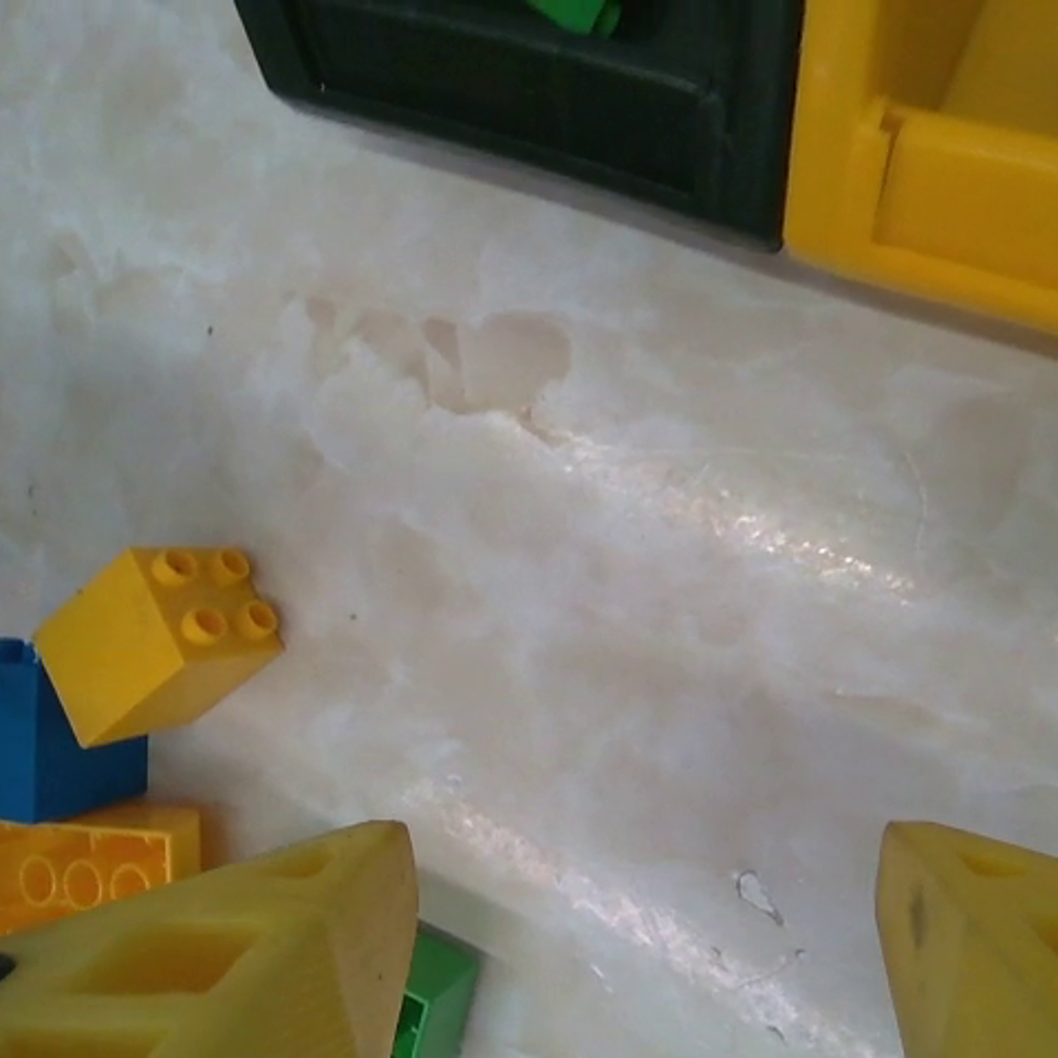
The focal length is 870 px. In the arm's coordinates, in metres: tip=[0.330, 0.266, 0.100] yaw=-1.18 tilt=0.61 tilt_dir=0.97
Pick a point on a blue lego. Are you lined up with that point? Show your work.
Blue lego: pixel (16, 761)
Where the gripper would land if lowered straight down: (801, 732)
Error right in the image ≈ -0.184 m
Error up in the image ≈ -0.013 m
Image right, in the arm's axes = (cos(yaw), sin(yaw)) = (cos(-1.18), sin(-1.18)) = (0.381, -0.925)
Image up, in the arm's axes = (-sin(yaw), cos(yaw)) = (0.925, 0.381)
Move = error right × image right + error up × image up = -0.184 × (0.381, -0.925) + (-0.013) × (0.925, 0.381) = (-0.082, 0.165) m
Goal = tip + move = (0.330, 0.266) + (-0.082, 0.165) = (0.248, 0.431) m
Distance to move = √((-0.082)² + 0.165²) = 0.184 m
Lined up (within 0.02 m)? 0.184 ≥ 0.02, so no
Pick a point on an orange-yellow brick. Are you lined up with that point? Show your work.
Orange-yellow brick: pixel (168, 629)
Where the gripper would land if lowered straight down: (801, 732)
Error right in the image ≈ -0.136 m
Error up in the image ≈ 0.020 m
Image right, in the arm's axes = (cos(yaw), sin(yaw)) = (cos(-1.18), sin(-1.18)) = (0.381, -0.925)
Image up, in the arm's axes = (-sin(yaw), cos(yaw)) = (0.925, 0.381)
Move = error right × image right + error up × image up = -0.136 × (0.381, -0.925) + 0.020 × (0.925, 0.381) = (-0.033, 0.133) m
Goal = tip + move = (0.330, 0.266) + (-0.033, 0.133) = (0.297, 0.399) m
Distance to move = √((-0.033)² + 0.133²) = 0.137 m
Lined up (within 0.02 m)? 0.137 ≥ 0.02, so no
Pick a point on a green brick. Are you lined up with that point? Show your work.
Green brick: pixel (444, 964)
Where the gripper would land if lowered straight down: (801, 732)
Error right in the image ≈ -0.079 m
Error up in the image ≈ -0.054 m
Image right, in the arm's axes = (cos(yaw), sin(yaw)) = (cos(-1.18), sin(-1.18)) = (0.381, -0.925)
Image up, in the arm's axes = (-sin(yaw), cos(yaw)) = (0.925, 0.381)
Move = error right × image right + error up × image up = -0.079 × (0.381, -0.925) + (-0.054) × (0.925, 0.381) = (-0.080, 0.053) m
Goal = tip + move = (0.330, 0.266) + (-0.080, 0.053) = (0.250, 0.319) m
Distance to move = √((-0.080)² + 0.053²) = 0.096 m
Lined up (within 0.02 m)? 0.096 ≥ 0.02, so no
